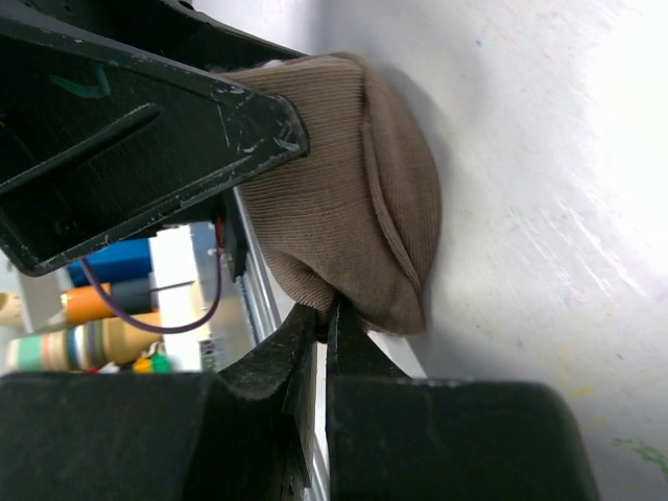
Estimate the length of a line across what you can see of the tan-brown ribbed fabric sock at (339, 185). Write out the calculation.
True span ≈ 7.5 cm
Edge pixels: (321, 56), (357, 308)
Span in the image = √((357 - 321)² + (308 - 56)²) = 255 px
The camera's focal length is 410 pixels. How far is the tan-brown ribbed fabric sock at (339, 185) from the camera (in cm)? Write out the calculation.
Distance = focal length · true span / span in the image = 410 · 7.5 / 255 = 12.1 cm
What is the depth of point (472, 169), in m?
0.102
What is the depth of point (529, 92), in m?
0.084
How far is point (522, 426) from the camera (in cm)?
3.1
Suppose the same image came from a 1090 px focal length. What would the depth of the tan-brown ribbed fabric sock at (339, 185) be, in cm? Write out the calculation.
Distance = focal length · true span / span in the image = 1090 · 7.5 / 255 = 32.1 cm
